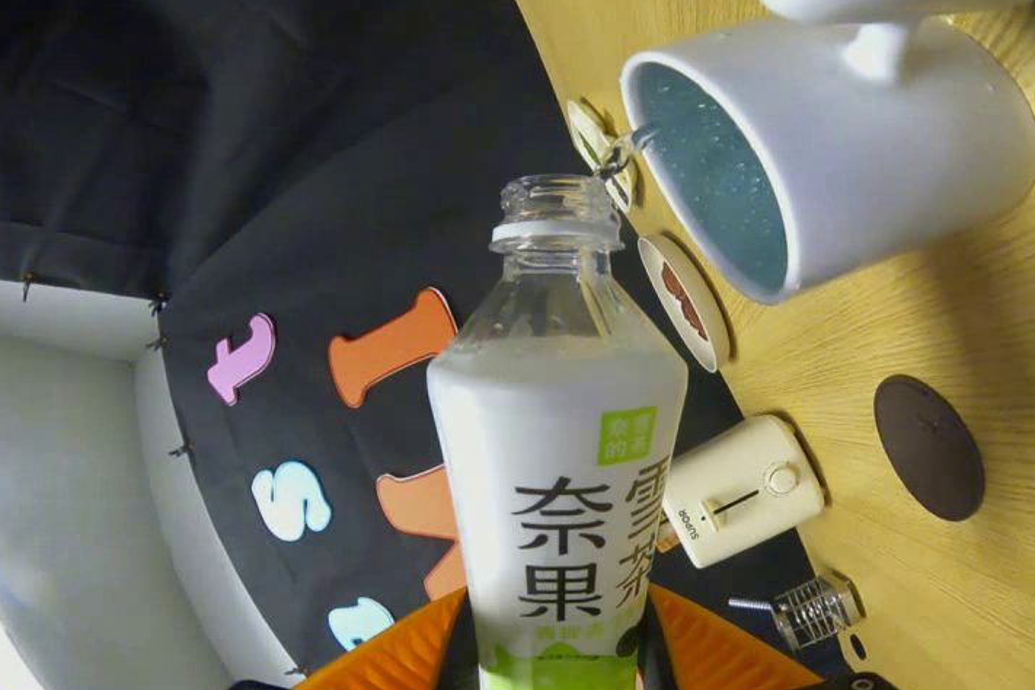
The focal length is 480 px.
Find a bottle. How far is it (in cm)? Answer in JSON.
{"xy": [555, 376], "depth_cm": 8.2}
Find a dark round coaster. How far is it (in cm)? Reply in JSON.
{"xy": [925, 434], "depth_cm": 17.0}
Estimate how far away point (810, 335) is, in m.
0.26
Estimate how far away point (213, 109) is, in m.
0.69
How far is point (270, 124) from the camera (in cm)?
81.0
